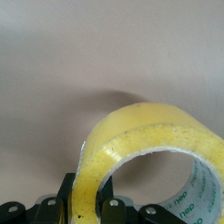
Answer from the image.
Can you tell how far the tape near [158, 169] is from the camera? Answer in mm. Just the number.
235
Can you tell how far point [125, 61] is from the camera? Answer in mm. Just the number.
207
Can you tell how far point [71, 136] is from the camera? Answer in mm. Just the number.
223
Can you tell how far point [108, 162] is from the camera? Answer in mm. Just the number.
126
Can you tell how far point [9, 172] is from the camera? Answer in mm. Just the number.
230
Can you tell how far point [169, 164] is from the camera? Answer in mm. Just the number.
235
